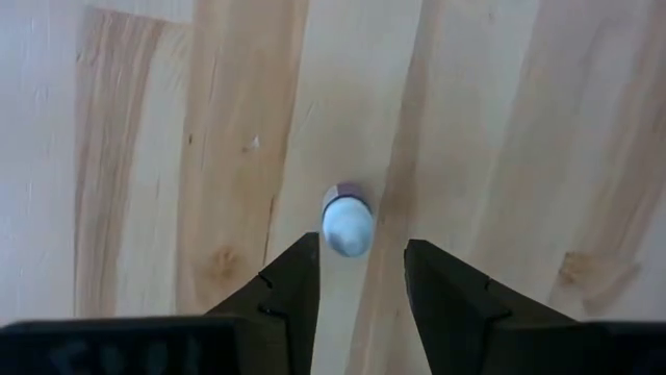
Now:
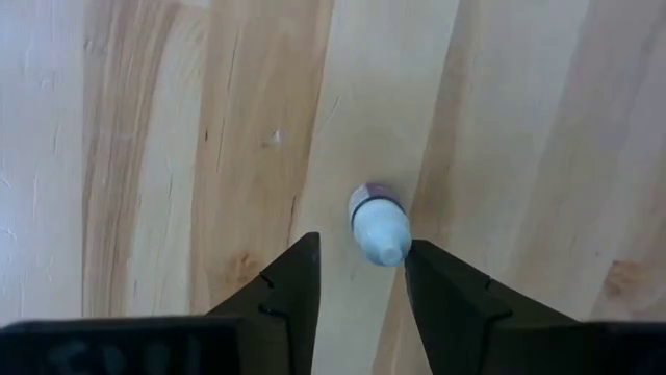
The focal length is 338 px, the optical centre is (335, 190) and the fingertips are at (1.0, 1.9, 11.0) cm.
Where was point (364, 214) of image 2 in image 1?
[333, 211]
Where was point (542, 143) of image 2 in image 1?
[498, 144]
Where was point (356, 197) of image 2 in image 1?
[327, 196]
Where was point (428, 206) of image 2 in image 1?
[395, 204]
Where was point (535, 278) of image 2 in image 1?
[495, 268]
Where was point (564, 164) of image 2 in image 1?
[519, 163]
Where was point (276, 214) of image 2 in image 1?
[255, 212]
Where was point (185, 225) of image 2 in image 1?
[172, 225]
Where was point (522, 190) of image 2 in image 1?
[481, 187]
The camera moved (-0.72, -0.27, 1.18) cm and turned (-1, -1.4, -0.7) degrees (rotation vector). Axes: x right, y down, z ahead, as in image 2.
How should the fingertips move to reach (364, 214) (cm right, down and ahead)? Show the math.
Match in image 1: (333, 211)
Lens distortion: small
Without the rotation = (333, 211) rotated by (1, 1.4, 0.7) degrees = (341, 205)
Parallax in x = 341 − 364 = -23 px
Pixels from centre = 341 − 335 = 6 px
Depth = (focal length × move right − pixels from centre × move ahead) ÷ parallax = (338 × (-0.72) − 6 × 1.18) ÷ (-23) = (-243.36 − 7.08) ÷ (-23) = -250.44 ÷ (-23) = 10.9 cm
Right of the camera = (x − centre x) × depth ÷ focal length = (364 − 335) × 10.9 ÷ 338 = 0.9 cm
Down from the camera = (y − centre y) × depth ÷ focal length = (214 − 190) × 10.9 ÷ 338 = 0.8 cm
Offset = (right, down, depth) − fingertips = (0.9, 0.8, 10.9) − (1.0, 1.9, 11.0) = (-0.1, -1.1, -0.1) cm
Would the fingertips close on that exact spot? maybe
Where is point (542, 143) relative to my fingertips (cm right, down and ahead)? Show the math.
Match in image 1: (498, 144)
Lens distortion: small
Without the rotation = (498, 144) rotated by (1, 1.4, 0.7) degrees = (509, 139)
Parallax in x = 509 − 542 = -33 px
Pixels from centre = 509 − 335 = 174 px
Depth = (focal length × move right − pixels from centre × move ahead) ÷ parallax = (338 × (-0.72) − 174 × 1.18) ÷ (-33) = (-243.36 − 205.32) ÷ (-33) = -448.68 ÷ (-33) = 13.6 cm
Right of the camera = (x − centre x) × depth ÷ focal length = (542 − 335) × 13.6 ÷ 338 = 8.3 cm
Down from the camera = (y − centre y) × depth ÷ focal length = (143 − 190) × 13.6 ÷ 338 = -1.9 cm
Offset = (right, down, depth) − fingertips = (8.3, -1.9, 13.6) − (1.0, 1.9, 11.0) = (7.3, -3.8, 2.6) cm
Would the fingertips close on that exact spot? no
